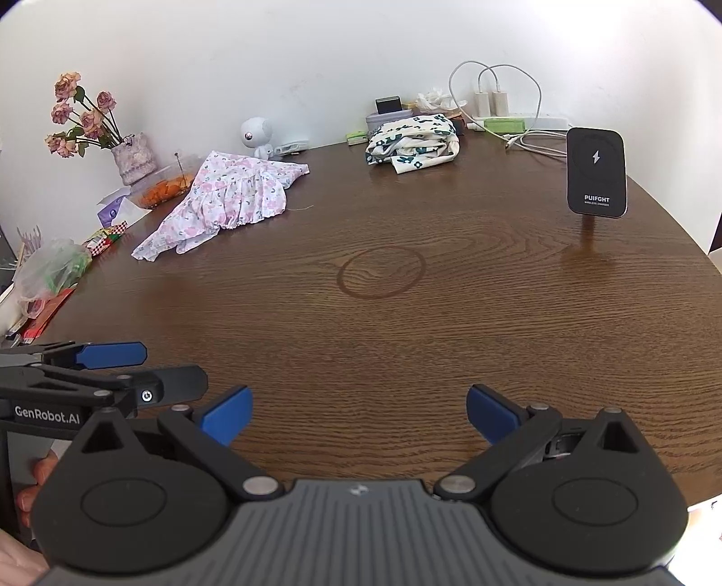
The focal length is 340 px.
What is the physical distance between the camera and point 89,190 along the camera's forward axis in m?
1.109

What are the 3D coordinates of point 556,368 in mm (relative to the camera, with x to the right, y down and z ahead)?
(117, 37, 175)

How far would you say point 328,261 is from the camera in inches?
12.81

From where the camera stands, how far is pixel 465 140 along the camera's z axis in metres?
0.577

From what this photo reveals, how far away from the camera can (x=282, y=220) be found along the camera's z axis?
0.442 metres

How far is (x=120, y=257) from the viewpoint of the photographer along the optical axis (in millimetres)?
561

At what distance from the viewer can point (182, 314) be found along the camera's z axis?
12.53 inches

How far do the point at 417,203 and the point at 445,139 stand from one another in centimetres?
18.4

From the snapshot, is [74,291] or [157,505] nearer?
[157,505]

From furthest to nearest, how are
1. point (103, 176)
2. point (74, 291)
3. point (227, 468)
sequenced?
point (103, 176) → point (74, 291) → point (227, 468)

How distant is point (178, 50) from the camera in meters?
0.658

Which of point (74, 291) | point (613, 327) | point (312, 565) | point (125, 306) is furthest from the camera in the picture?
point (74, 291)

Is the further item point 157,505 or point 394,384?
point 394,384

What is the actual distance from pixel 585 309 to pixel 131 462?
25.7 cm

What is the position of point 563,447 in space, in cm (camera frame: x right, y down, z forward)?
(5.4, 3.8, 7.2)

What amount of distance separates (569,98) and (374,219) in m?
0.628

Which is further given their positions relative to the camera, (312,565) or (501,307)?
(501,307)

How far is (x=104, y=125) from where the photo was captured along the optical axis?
2.291 ft

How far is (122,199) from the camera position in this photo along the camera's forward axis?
79.3 cm

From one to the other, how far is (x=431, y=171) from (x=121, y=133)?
3.677ft

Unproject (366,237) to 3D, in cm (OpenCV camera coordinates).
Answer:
(0.6, -7.1, 34.5)

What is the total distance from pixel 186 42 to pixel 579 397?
112.5 cm

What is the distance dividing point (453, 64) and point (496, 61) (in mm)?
101
